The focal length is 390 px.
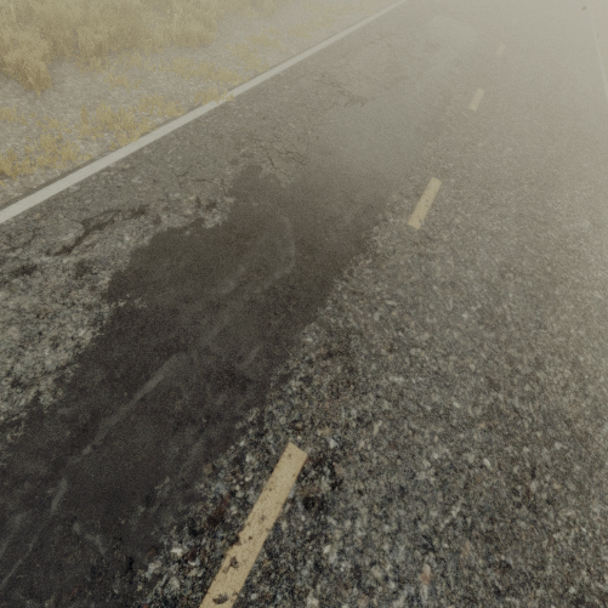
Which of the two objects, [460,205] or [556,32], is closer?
[460,205]

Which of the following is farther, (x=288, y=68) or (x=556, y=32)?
(x=556, y=32)

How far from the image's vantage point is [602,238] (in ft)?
22.6

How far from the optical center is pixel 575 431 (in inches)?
164

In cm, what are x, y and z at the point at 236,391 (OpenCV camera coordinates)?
(-58, 73, 323)

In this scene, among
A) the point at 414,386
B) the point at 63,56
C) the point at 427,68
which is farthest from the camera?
the point at 427,68

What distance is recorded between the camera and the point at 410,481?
3.26m

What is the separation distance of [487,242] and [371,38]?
24.2ft

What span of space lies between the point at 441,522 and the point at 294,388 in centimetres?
152

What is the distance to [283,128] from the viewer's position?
6077 mm

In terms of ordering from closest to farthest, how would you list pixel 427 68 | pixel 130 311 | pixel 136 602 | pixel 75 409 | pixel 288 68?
pixel 136 602 → pixel 75 409 → pixel 130 311 → pixel 288 68 → pixel 427 68

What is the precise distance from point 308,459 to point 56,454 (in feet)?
5.98

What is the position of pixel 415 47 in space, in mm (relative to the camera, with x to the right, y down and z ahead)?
(2881, -6695, 10295)

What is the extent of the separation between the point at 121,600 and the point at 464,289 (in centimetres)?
447

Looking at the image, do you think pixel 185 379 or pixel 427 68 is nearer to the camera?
pixel 185 379

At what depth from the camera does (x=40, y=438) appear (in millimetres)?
2597

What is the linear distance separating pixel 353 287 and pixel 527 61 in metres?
12.5

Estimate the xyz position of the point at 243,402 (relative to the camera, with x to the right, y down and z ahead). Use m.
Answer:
(-0.51, 0.81, 3.19)

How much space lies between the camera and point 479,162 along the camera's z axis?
7.17m

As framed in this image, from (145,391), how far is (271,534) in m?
1.40

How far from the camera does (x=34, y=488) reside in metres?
2.42

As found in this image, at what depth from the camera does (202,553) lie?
2505 millimetres

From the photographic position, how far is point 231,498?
2749 mm
